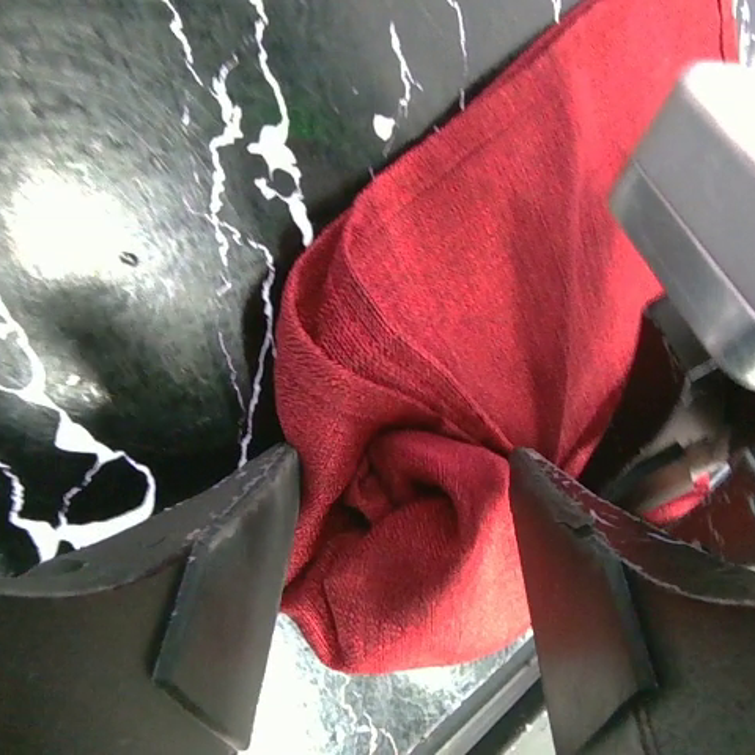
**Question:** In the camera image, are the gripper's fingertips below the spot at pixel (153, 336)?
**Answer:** yes

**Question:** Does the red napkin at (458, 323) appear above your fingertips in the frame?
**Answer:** yes

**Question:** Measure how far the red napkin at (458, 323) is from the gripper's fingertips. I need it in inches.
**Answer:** approximately 1.8 inches

